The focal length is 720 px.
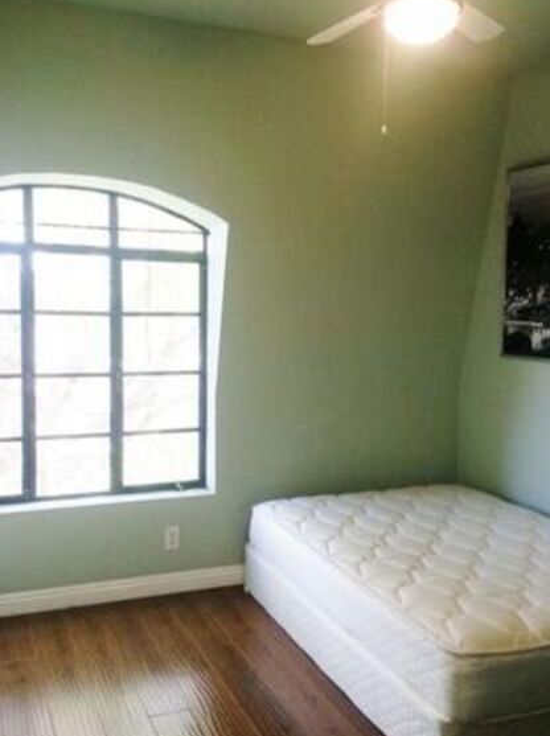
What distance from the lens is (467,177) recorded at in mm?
3883

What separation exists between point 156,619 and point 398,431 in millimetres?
1667

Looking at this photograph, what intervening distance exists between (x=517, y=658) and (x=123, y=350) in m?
2.30

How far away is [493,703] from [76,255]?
8.62 feet

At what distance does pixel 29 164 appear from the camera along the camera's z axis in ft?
10.2

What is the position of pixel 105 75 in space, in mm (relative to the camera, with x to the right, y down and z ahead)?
(-743, -1278, 3147)

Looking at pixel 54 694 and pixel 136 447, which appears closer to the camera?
pixel 54 694

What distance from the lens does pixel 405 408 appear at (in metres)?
4.11

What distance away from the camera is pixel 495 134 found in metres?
3.85

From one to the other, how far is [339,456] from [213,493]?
2.40 feet

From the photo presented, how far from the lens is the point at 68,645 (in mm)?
3119

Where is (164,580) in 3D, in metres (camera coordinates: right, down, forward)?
(-0.56, 1.08, 3.66)

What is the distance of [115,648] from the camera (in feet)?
10.2

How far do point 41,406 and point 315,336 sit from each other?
56.1 inches

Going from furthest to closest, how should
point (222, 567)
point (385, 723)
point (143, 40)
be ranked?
point (222, 567) > point (143, 40) > point (385, 723)

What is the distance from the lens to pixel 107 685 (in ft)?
9.22

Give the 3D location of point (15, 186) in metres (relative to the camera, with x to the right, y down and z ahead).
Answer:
(-1.21, -0.84, 3.36)

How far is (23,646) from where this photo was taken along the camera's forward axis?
309cm

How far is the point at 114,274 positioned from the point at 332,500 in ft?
5.24

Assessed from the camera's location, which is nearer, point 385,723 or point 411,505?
point 385,723

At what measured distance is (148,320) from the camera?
3682mm

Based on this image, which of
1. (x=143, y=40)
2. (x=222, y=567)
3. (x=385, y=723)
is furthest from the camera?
(x=222, y=567)

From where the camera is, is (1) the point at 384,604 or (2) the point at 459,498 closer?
(1) the point at 384,604
